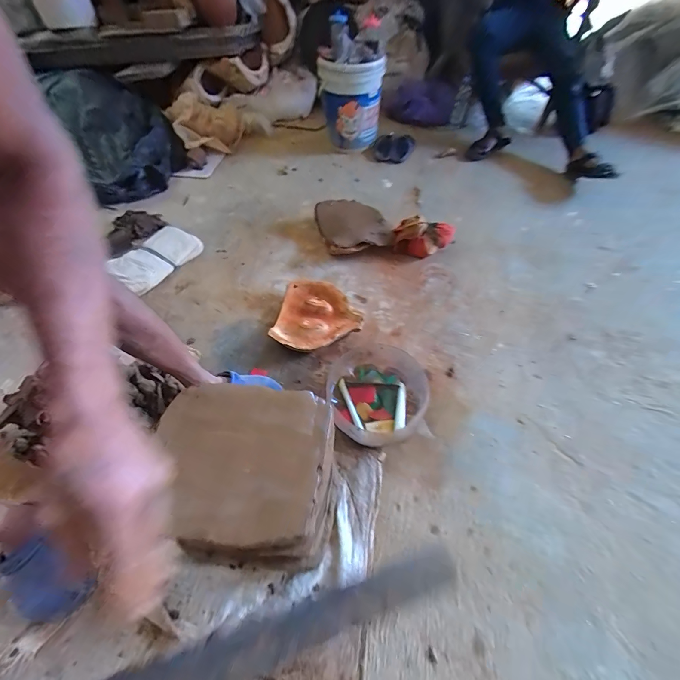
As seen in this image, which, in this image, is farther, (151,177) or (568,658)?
(151,177)

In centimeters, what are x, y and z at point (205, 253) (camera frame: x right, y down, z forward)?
(-50.1, -32.3, 119.7)

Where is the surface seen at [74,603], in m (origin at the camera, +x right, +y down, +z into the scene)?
(-0.483, 0.479, 0.584)

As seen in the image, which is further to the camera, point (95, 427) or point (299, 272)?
point (299, 272)

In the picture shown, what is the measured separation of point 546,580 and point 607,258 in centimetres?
104.5

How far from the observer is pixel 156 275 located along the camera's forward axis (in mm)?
1127

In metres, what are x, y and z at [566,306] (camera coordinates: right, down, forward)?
(0.710, -0.106, 1.006)

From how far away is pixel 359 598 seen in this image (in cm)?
26.6

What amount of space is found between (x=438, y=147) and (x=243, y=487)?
181.1cm

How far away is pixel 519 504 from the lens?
69.8 cm

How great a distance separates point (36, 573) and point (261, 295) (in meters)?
0.813

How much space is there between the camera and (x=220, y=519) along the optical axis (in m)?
0.471

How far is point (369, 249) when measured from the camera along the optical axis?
1180 millimetres

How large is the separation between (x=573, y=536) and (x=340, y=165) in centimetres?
159.2

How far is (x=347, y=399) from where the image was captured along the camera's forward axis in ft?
2.691

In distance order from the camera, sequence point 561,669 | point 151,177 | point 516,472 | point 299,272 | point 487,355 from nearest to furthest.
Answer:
point 561,669 → point 516,472 → point 487,355 → point 299,272 → point 151,177

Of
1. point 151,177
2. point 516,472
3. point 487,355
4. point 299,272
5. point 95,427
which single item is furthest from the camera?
point 151,177

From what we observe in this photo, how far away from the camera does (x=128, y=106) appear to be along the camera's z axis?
62.30 inches

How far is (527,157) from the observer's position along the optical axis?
1434 millimetres

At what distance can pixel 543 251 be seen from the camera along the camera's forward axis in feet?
3.713

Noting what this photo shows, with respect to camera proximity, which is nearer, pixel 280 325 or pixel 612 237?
pixel 280 325

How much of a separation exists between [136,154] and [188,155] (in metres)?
0.218

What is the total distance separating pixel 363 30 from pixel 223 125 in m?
0.786
